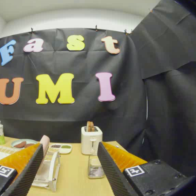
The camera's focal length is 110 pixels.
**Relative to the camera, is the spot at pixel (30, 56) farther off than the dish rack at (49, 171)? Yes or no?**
Yes

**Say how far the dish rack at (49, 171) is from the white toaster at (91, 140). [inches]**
14.1 in

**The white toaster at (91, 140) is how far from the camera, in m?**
0.580 m

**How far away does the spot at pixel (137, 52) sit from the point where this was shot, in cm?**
110.9 cm

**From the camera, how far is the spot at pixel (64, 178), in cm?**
30.7 cm

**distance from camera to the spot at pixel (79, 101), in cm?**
93.9 cm

